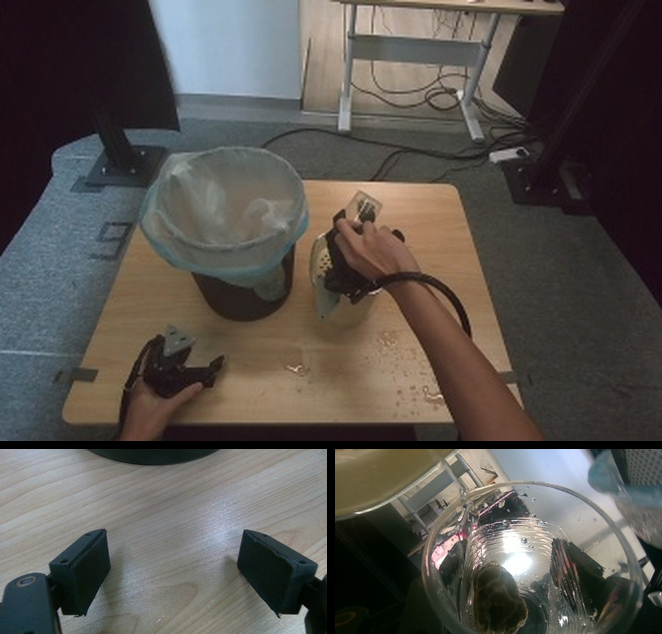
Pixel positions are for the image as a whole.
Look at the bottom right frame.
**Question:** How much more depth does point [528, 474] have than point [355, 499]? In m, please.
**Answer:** Roughly 1.469 meters farther from the camera.

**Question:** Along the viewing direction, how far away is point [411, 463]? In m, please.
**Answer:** 0.114 meters from the camera.

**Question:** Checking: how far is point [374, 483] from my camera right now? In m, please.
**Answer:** Approximately 0.107 meters.

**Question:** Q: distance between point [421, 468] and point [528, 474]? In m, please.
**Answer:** 1.600 meters

